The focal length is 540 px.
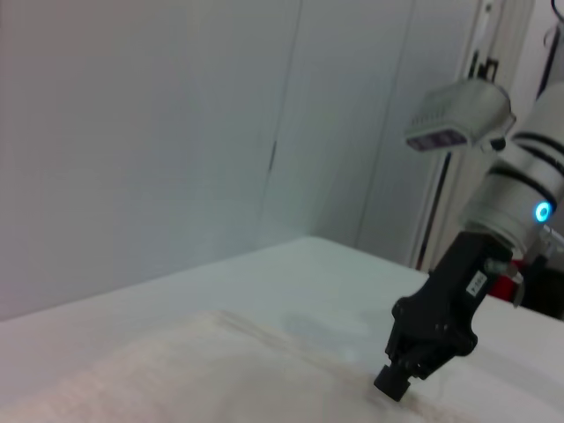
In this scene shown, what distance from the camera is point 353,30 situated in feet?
2.662

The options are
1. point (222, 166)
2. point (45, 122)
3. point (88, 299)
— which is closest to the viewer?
point (45, 122)

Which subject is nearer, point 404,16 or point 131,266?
point 131,266

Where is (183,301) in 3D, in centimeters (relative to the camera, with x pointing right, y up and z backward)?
(-9.6, -9.2, -55.9)

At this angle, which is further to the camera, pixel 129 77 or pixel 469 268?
pixel 129 77

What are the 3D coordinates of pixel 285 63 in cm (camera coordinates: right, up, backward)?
(1.3, 19.2, -68.6)

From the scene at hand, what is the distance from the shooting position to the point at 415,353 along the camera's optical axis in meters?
0.378

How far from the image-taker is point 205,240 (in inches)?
25.53

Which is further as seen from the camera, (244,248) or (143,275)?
(244,248)

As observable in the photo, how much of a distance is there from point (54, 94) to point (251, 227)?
1.148ft

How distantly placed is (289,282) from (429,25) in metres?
0.660

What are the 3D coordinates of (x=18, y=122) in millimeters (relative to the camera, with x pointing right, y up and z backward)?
(-194, 69, -409)

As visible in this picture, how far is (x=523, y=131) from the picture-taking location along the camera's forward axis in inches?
13.91

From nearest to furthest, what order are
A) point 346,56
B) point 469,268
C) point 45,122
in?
1. point 469,268
2. point 45,122
3. point 346,56

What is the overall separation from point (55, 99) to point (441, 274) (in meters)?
0.322

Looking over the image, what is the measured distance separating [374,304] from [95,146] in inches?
14.62

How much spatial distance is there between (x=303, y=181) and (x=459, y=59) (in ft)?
2.232

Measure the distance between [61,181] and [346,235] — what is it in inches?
25.42

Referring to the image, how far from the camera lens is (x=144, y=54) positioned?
49.1 cm

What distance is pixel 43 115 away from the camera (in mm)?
425

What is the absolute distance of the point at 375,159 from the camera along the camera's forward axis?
3.383ft

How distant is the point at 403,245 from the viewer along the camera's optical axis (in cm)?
133.3

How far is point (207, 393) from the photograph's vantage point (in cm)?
40.4
